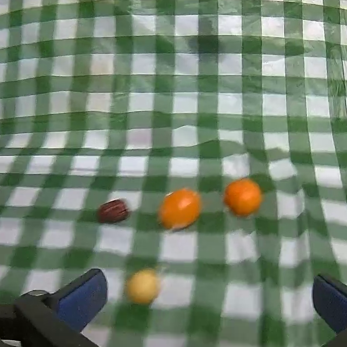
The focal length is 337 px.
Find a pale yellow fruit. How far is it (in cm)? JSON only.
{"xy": [142, 286], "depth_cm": 24.7}
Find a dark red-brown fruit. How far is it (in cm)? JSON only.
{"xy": [113, 210], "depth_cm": 31.1}
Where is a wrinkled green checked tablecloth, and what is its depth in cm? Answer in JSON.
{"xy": [258, 75], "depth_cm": 43.9}
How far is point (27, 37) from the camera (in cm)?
40.9
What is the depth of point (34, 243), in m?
0.29
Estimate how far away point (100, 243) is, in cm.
29.6
